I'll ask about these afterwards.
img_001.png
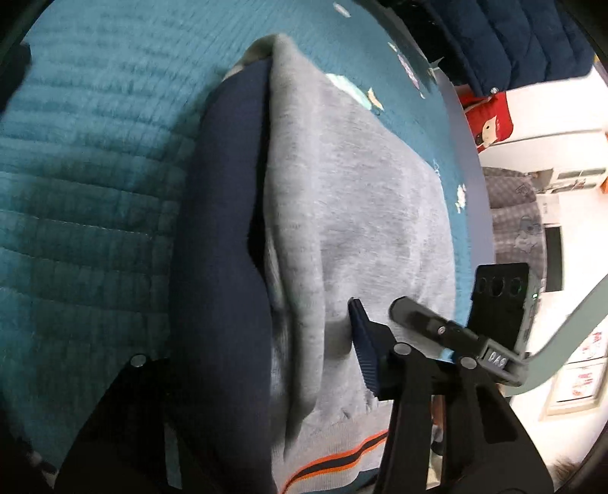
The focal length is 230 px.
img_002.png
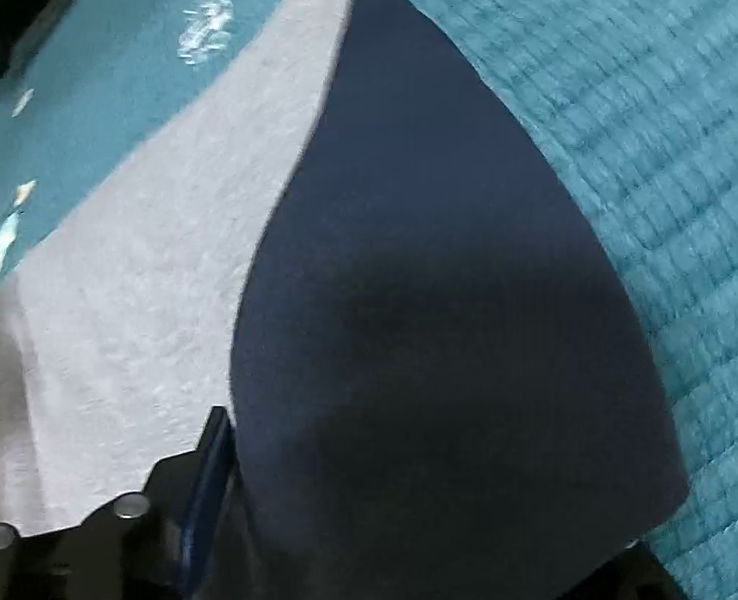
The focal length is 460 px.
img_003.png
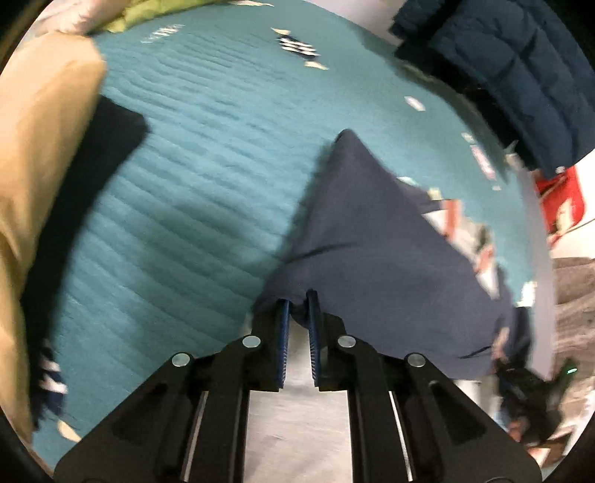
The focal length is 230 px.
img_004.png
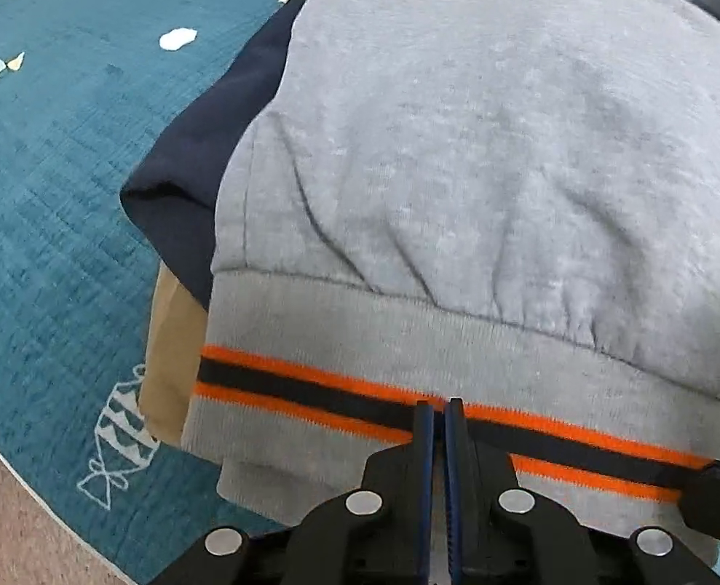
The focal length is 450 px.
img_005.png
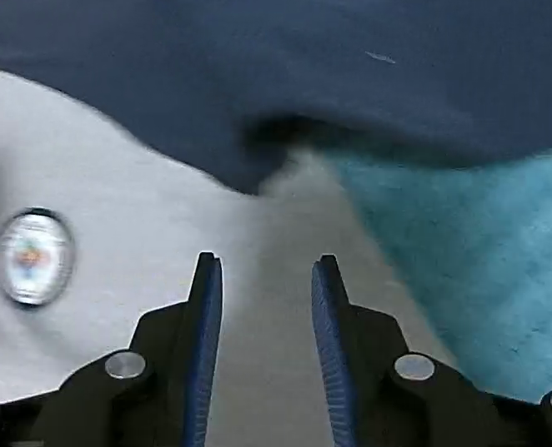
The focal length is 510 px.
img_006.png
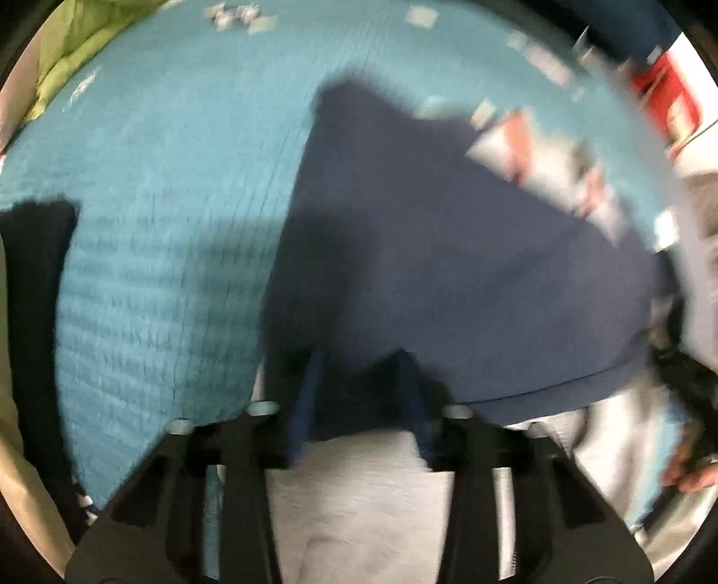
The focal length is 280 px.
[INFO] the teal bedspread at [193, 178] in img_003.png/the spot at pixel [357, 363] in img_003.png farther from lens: the teal bedspread at [193, 178] in img_003.png
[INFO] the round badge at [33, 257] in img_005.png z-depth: 231 millimetres
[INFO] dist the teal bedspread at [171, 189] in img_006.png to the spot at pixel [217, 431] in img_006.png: 150 millimetres
